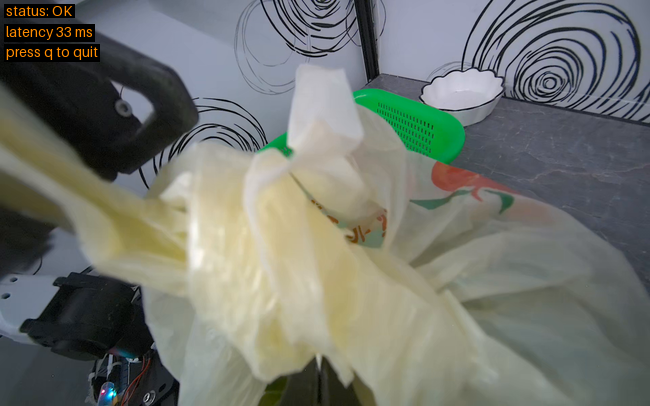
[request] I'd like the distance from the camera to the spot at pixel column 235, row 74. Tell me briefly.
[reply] 54.0 cm, roughly.
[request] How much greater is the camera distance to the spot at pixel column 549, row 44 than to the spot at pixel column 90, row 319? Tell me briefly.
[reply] Approximately 11.7 cm.
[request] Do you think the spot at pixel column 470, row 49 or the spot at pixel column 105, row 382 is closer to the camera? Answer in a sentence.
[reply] That's the spot at pixel column 105, row 382.
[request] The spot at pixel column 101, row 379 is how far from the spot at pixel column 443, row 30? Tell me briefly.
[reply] Estimated: 89.8 cm.
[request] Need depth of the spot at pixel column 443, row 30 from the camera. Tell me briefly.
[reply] About 51.5 cm from the camera.
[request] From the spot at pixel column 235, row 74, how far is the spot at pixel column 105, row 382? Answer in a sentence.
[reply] I'd say 58.7 cm.
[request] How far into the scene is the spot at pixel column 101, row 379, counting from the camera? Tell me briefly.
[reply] Approximately 35.6 cm.
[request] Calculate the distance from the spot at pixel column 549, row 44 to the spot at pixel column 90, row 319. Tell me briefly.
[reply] Looks like 78.8 cm.
